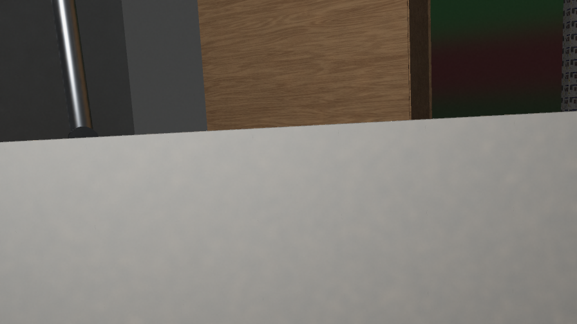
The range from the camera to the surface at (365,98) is 86 cm.
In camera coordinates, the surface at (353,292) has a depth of 57 cm.
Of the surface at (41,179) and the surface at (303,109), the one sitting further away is the surface at (303,109).
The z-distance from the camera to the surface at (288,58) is 94 cm.
